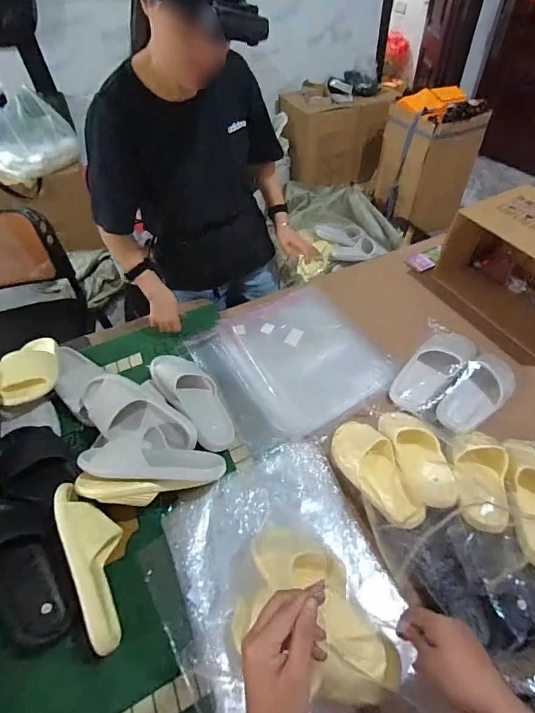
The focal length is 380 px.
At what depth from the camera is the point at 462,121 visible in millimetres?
1632

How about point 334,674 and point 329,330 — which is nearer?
point 334,674

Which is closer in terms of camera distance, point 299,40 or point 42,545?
point 42,545

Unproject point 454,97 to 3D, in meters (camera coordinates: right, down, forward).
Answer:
(0.920, -1.275, 1.658)

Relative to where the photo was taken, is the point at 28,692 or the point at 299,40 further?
the point at 299,40

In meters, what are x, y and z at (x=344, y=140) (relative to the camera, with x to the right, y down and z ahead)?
(0.441, -1.228, 1.987)

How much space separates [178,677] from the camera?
24.02 inches

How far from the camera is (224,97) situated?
0.826 metres

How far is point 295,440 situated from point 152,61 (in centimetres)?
77.7

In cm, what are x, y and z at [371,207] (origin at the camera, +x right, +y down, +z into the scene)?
(40.4, -57.4, 136.1)

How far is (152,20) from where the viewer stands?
0.590m

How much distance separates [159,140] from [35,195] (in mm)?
1290

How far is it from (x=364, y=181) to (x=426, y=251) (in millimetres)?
1204

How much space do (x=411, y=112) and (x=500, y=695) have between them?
2.037 metres

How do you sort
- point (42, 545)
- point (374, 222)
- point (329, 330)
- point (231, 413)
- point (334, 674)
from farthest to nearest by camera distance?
point (374, 222) > point (329, 330) > point (231, 413) > point (42, 545) > point (334, 674)

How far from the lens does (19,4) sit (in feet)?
5.078

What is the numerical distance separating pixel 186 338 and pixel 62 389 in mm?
302

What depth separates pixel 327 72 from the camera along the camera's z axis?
76.91 inches

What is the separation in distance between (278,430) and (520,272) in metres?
0.833

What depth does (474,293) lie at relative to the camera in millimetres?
1007

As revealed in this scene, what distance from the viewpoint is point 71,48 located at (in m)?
1.732

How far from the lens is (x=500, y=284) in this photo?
3.248 feet

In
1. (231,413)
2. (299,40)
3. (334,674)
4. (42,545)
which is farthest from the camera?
(299,40)
